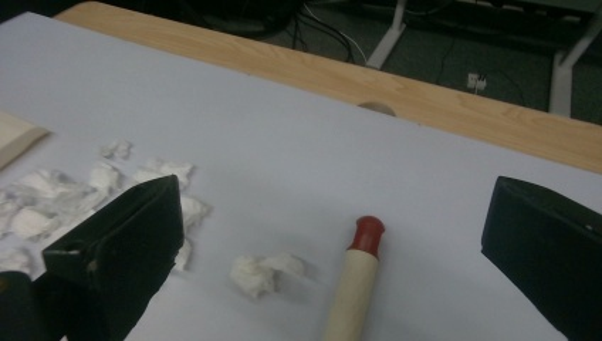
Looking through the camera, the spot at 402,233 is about 24 cm away.
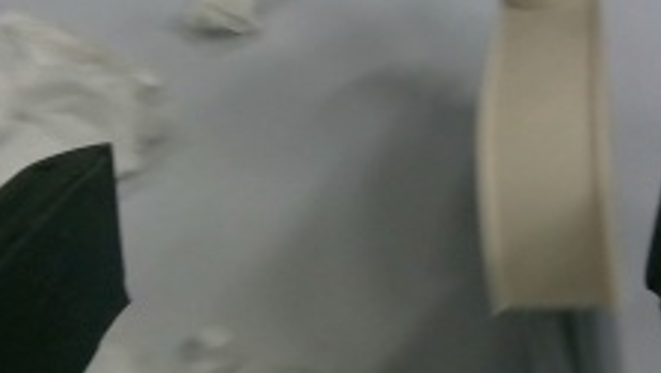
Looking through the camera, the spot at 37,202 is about 8 cm away.
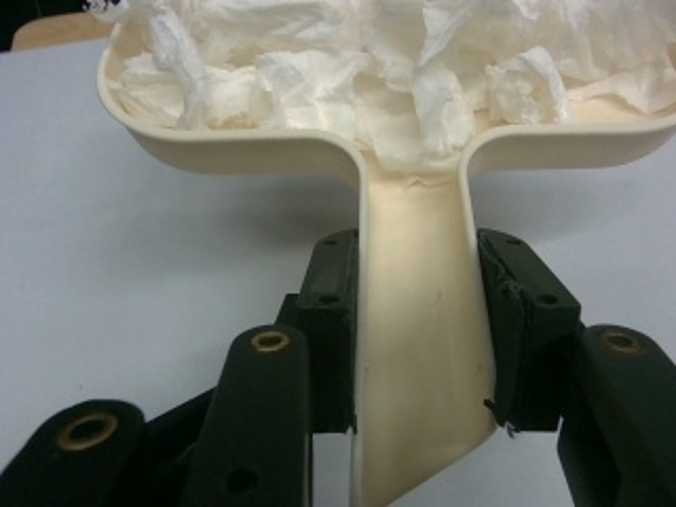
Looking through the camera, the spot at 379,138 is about 12 cm away.
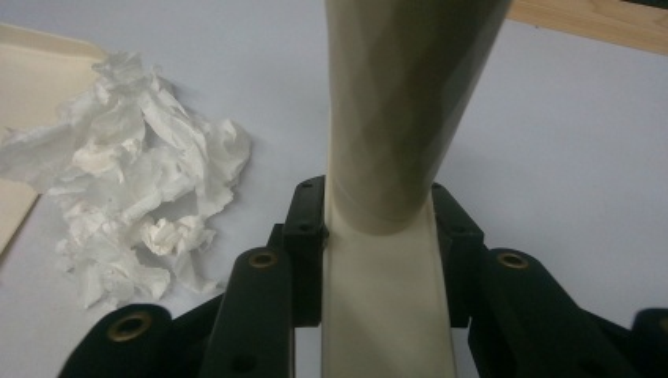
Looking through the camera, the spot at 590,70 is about 23 cm away.
